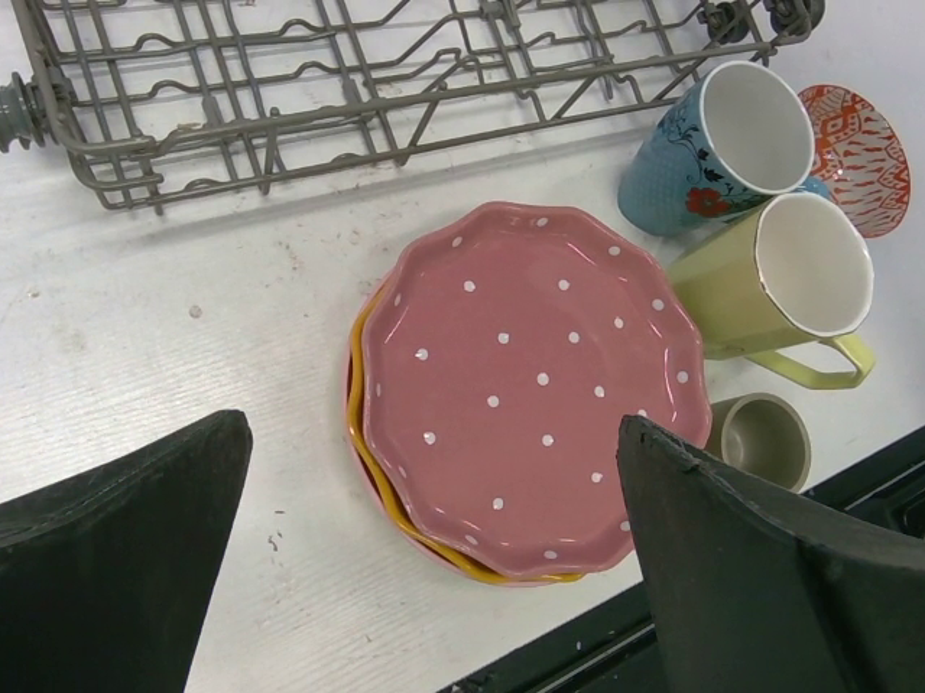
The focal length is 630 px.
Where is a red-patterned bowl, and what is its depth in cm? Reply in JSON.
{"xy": [859, 150], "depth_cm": 47.4}
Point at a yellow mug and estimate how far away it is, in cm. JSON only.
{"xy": [807, 295], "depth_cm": 36.0}
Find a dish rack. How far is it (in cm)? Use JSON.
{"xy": [198, 97], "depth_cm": 35.8}
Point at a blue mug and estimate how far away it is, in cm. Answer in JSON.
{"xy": [688, 158], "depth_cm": 35.4}
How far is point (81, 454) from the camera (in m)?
0.31
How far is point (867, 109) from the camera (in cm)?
45.8
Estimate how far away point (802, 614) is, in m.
0.07
